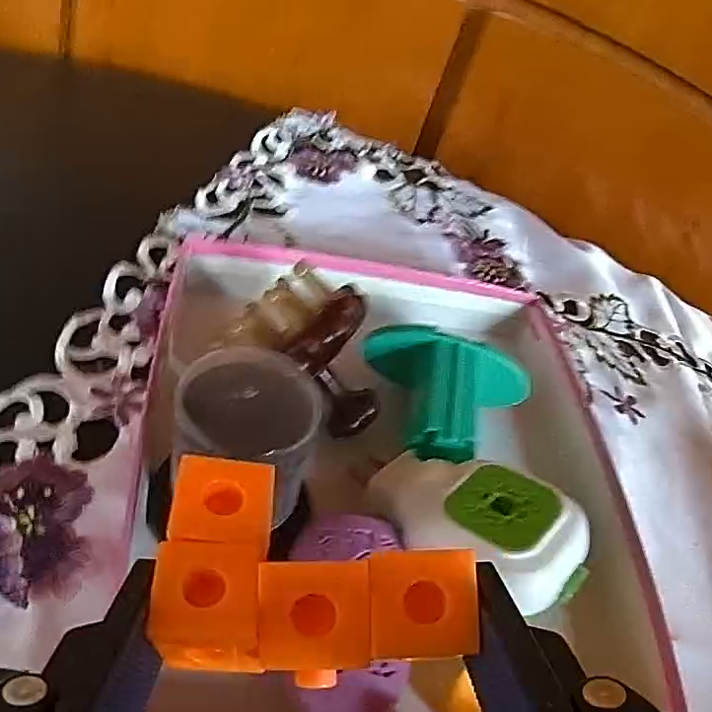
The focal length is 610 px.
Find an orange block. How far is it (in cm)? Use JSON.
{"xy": [423, 594], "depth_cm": 10.4}
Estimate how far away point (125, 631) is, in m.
0.088
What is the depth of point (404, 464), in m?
0.219
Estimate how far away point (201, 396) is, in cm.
17.0
